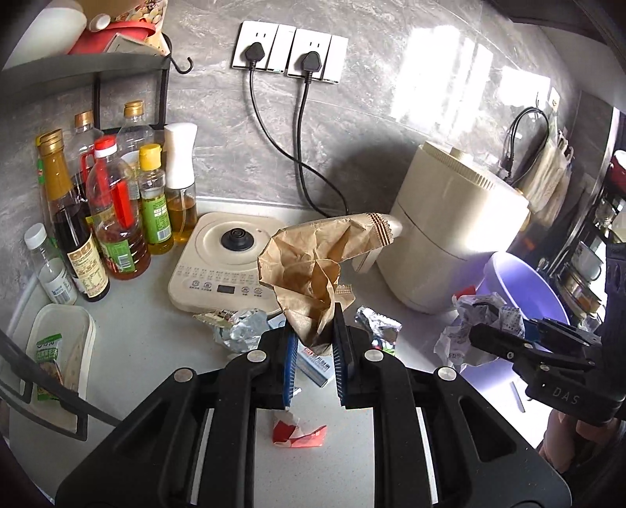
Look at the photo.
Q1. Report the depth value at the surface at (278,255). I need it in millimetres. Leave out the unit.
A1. 122

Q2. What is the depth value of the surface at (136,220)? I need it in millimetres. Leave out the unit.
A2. 283

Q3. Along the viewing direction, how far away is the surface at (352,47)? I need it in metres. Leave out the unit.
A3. 0.291

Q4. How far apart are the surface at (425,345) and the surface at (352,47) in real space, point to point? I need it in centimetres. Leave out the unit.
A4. 50.8

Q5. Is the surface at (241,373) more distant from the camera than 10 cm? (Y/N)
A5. N

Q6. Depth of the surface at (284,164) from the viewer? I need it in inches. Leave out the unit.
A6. 16.6

